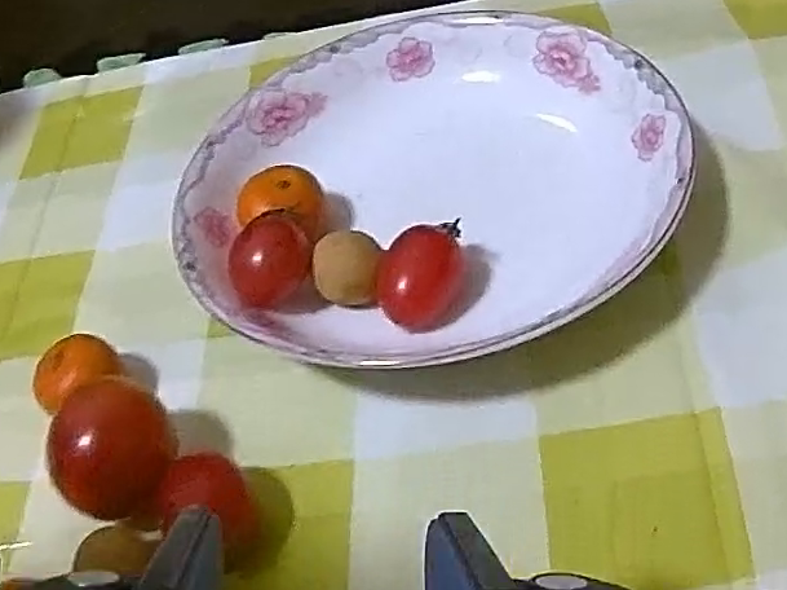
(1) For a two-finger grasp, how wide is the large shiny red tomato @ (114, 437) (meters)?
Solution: It's about 0.038 meters across.
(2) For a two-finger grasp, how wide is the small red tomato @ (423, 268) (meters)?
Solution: It's about 0.026 meters across.
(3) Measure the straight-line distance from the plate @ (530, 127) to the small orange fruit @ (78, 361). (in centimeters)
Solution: Just about 18.8 centimeters.
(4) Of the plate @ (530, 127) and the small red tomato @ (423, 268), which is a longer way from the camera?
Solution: The plate lies farther out.
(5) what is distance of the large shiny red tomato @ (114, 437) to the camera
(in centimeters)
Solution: Looks like 27.5 centimeters.
